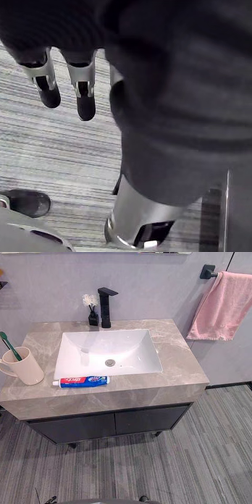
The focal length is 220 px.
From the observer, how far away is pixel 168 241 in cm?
62.4

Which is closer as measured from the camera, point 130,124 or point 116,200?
point 130,124

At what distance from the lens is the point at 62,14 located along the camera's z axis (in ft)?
0.26

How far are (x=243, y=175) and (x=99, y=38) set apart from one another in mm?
433

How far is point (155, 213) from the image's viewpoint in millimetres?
95

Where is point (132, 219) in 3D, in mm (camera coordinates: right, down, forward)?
(3, 45, 102)

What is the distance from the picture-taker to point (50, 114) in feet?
1.87

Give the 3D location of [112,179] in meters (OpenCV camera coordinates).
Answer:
(-0.038, 0.151, 0.596)

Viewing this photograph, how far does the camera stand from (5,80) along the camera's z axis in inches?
21.62

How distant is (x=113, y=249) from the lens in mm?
570

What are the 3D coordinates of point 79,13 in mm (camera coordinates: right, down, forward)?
(-16, -37, 76)

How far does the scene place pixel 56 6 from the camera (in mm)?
75

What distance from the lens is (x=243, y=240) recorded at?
401 mm

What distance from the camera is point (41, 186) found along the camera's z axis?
21.05 inches

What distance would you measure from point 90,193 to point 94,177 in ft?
0.14

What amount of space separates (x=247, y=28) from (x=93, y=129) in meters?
0.56

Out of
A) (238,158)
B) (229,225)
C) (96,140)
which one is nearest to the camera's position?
(238,158)

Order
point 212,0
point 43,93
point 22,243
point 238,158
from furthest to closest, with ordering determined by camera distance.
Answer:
1. point 43,93
2. point 22,243
3. point 238,158
4. point 212,0

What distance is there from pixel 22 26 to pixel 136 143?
64 mm

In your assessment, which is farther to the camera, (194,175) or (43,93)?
(43,93)

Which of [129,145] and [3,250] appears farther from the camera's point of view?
[3,250]

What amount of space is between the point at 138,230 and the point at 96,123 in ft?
1.68

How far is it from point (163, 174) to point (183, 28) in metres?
0.04
